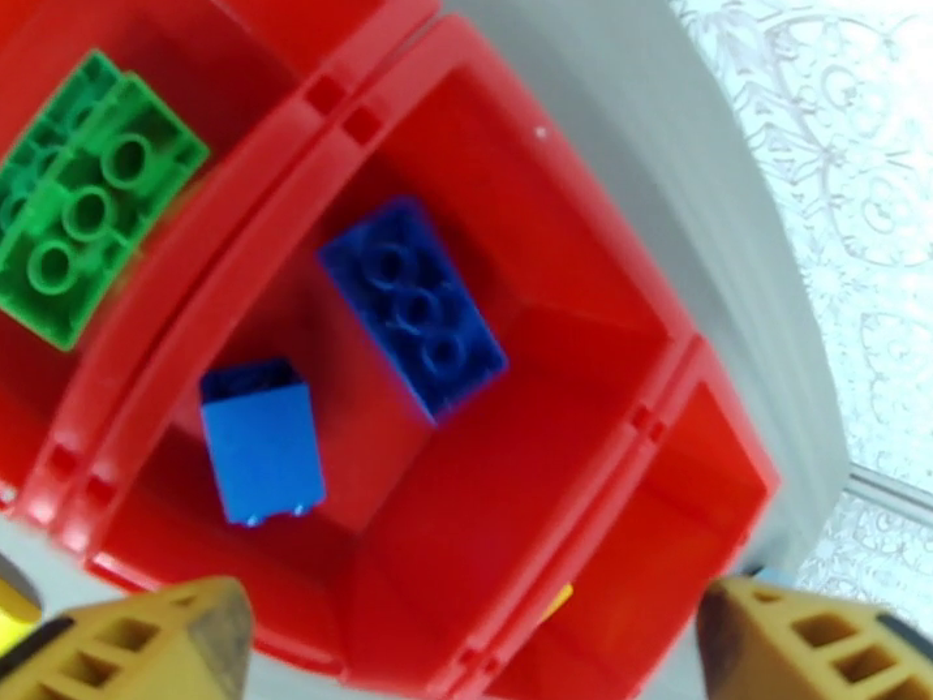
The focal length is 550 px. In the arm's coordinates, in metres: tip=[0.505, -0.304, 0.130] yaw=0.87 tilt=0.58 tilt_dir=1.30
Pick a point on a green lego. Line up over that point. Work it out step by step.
Green lego: pixel (81, 209)
Spot straight below the gripper: (328, 461)
Gap right in the image ≈ -0.064 m
Gap up in the image ≈ 0.078 m
Image right, in the arm's axes = (cos(yaw), sin(yaw)) = (cos(0.87), sin(0.87)) = (0.645, 0.764)
Image up, in the arm's axes = (-sin(yaw), cos(yaw)) = (-0.764, 0.645)
Move = gap right × image right + gap up × image up = -0.064 × (0.645, 0.764) + 0.078 × (-0.764, 0.645) = (-0.101, 0.001) m
Target = tip + move = (0.505, -0.304) + (-0.101, 0.001) = (0.404, -0.303) m
Length of the move = √((-0.101)² + 0.001²) = 0.101 m
Lined up to begin with (within 0.02 m)? 0.101 ≥ 0.02, so no
